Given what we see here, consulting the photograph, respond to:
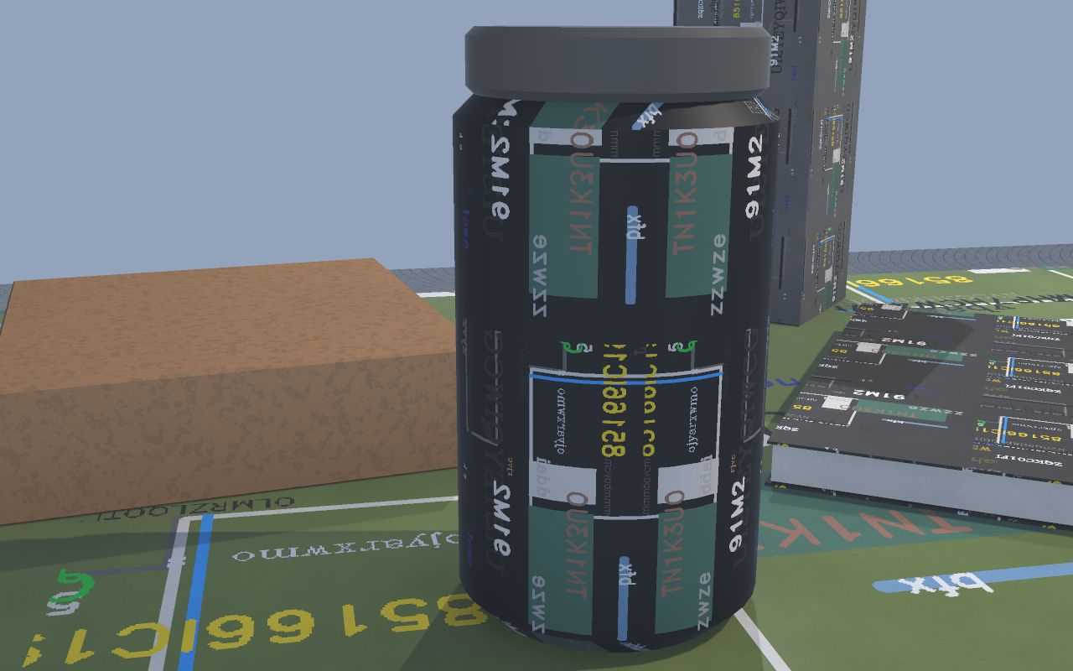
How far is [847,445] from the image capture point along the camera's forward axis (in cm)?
36.9

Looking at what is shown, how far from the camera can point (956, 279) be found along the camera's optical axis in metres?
0.679

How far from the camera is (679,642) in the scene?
0.918 ft

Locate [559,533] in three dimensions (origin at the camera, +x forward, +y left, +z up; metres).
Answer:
(0.265, -0.005, -0.044)

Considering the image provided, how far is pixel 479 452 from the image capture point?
27.6 centimetres

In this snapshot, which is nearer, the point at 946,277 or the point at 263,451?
the point at 263,451

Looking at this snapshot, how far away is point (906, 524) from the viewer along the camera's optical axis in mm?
348

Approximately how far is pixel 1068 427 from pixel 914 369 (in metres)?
0.072

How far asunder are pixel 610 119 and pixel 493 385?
65 mm

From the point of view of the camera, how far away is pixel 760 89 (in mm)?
259

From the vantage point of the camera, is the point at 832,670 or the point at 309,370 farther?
the point at 309,370

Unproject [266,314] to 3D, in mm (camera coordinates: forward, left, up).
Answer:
(424, 96, 8)

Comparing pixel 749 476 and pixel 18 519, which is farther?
pixel 18 519

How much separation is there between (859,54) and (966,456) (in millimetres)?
295

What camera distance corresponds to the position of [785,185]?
0.561 metres

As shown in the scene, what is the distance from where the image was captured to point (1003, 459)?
1.176ft

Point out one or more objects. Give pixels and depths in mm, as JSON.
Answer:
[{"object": "box", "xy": [218, 386], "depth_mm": 356}]

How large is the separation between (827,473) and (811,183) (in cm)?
22.4
